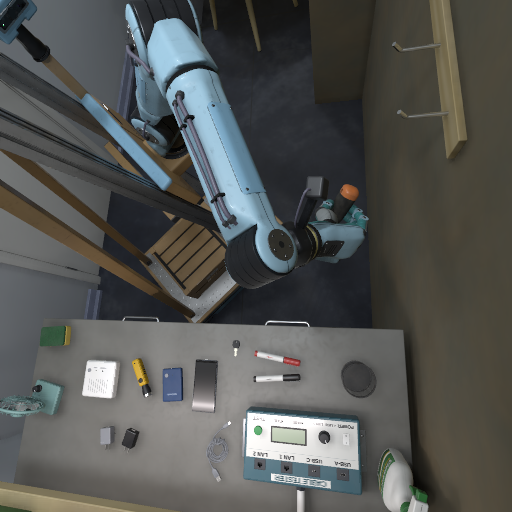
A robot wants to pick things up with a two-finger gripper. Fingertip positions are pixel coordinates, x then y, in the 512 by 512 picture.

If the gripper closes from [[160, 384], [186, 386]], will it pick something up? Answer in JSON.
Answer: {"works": true}

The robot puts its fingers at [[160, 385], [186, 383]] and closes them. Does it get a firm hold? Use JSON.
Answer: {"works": true}

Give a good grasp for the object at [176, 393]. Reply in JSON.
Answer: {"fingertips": [[159, 385], [186, 383]]}

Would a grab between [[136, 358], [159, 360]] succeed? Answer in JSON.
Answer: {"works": false, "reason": "slips"}

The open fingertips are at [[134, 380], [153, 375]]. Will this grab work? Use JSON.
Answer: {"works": true}

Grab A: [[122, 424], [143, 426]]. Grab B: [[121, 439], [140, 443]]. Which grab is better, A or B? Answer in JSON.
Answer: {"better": "B", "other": "slips"}

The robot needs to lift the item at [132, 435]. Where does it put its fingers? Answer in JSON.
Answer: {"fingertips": [[120, 435], [142, 443]]}

